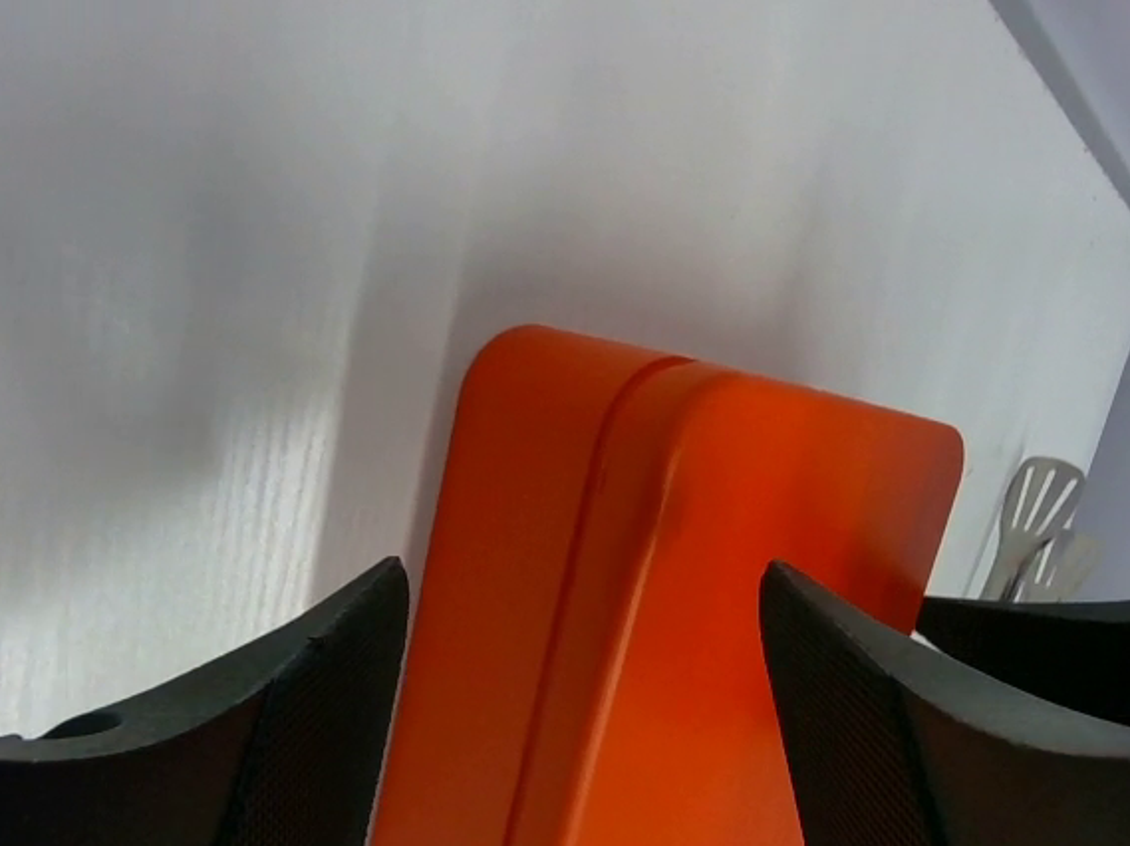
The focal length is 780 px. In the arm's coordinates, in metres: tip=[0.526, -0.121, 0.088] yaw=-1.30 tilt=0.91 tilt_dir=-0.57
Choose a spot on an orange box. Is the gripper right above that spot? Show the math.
Orange box: pixel (586, 793)
Going straight down, the gripper lands at: (398, 491)
Offset right in the image: about 0.003 m
Offset up in the image: about -0.055 m
Image right, in the arm's axes = (cos(yaw), sin(yaw)) = (cos(-1.30), sin(-1.30)) = (0.267, -0.964)
Image up, in the arm's axes = (-sin(yaw), cos(yaw)) = (0.964, 0.267)
Move = offset right * image right + offset up * image up = 0.003 * (0.267, -0.964) + (-0.055) * (0.964, 0.267) = (-0.052, -0.018) m
Goal = tip + move = (0.526, -0.121) + (-0.052, -0.018) = (0.474, -0.139) m
Length of the move = sqrt((-0.052)^2 + (-0.018)^2) = 0.055 m
Lined up (within 0.02 m)? 0.055 >= 0.02, so no
